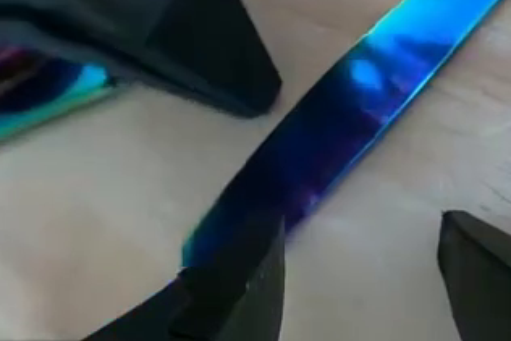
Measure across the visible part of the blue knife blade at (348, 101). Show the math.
Actual size: about 2.0 cm
Edge pixels: (322, 77), (384, 134)
Size in the image = sqrt((384 - 322)^2 + (134 - 77)^2) = 84 px
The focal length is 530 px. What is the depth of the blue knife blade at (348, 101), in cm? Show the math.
Depth = focal length * actual size / size in the image = 530 * 2.0 / 84 = 12.6 cm
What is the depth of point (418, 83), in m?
0.117
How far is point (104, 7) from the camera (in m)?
0.099
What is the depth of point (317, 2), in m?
0.131
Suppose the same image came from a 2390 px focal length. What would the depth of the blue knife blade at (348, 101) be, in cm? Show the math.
Depth = focal length * actual size / size in the image = 2390 * 2.0 / 84 = 56.9 cm
